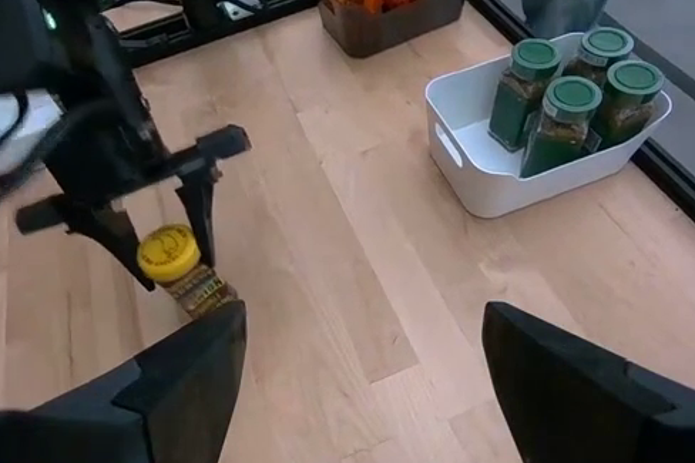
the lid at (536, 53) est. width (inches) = 1.7
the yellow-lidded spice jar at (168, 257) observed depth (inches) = 13.9
